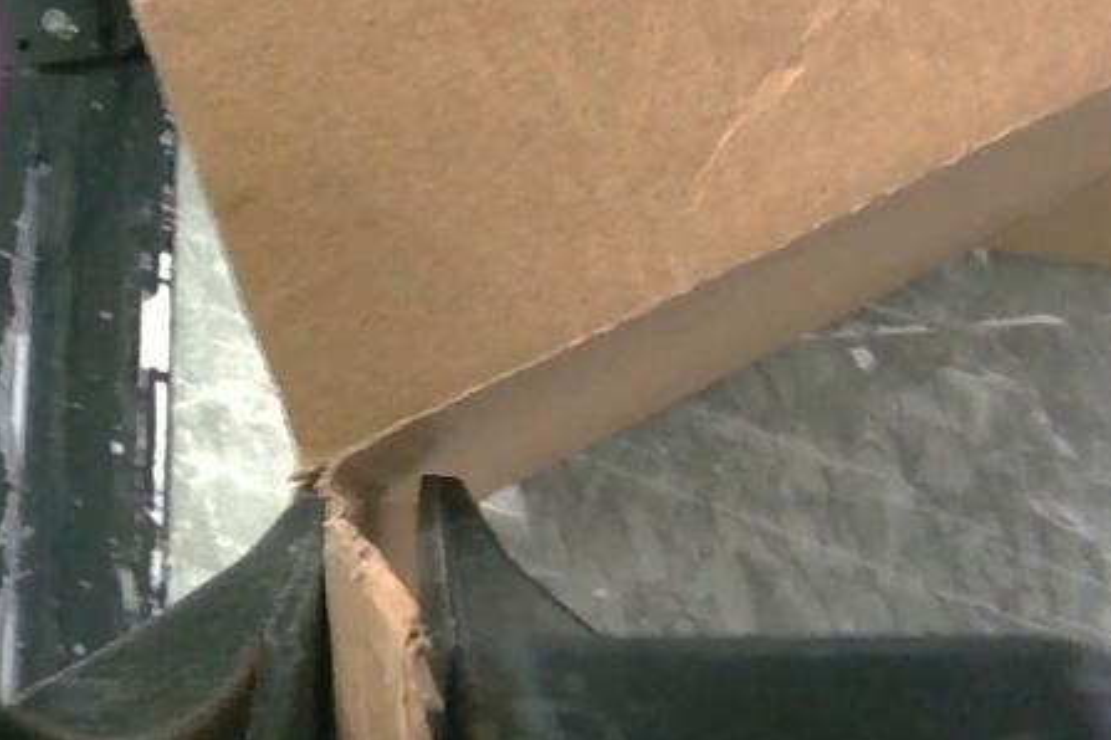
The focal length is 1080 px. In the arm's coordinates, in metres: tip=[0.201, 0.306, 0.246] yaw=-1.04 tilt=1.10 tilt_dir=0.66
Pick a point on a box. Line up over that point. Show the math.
Box: pixel (635, 53)
Going straight down, the gripper lands at: (589, 558)
Offset right in the picture ≈ 0.037 m
Offset up in the picture ≈ 0.048 m
Picture right, in the arm's axes = (cos(yaw), sin(yaw)) = (cos(-1.04), sin(-1.04)) = (0.506, -0.862)
Picture up, in the arm's axes = (-sin(yaw), cos(yaw)) = (0.862, 0.506)
Move = offset right · picture right + offset up · picture up = 0.037 · (0.506, -0.862) + 0.048 · (0.862, 0.506) = (0.060, -0.008) m
Target = tip + move = (0.201, 0.306) + (0.060, -0.008) = (0.261, 0.298) m
Distance to move = √(0.060² + (-0.008)²) = 0.061 m
Lined up to begin with (within 0.02 m)? 0.061 ≥ 0.02, so no
